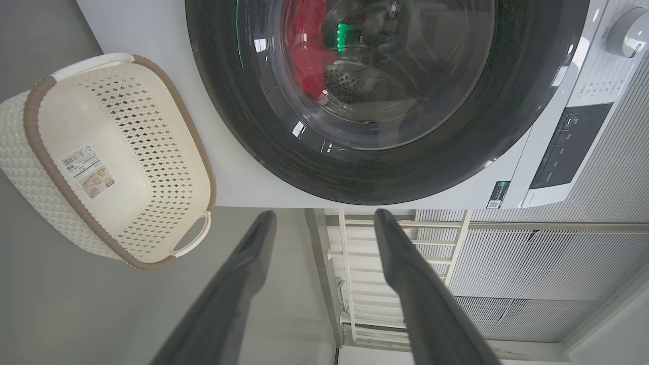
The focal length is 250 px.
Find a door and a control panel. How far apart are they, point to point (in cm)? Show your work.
Door: pixel (354, 172), depth ≈ 43.0 cm
Control panel: pixel (567, 147), depth ≈ 38.1 cm
Offset across the image ≈ 33.9 cm
Depth offset = 43.0 − 38.1 = 4.9 cm
Distance = √(offset across the image² + depth offset²) = √(33.9² + 4.9²) = 34.3 cm
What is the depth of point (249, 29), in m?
0.337
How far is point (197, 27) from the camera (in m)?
0.327
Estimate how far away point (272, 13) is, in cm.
35.1
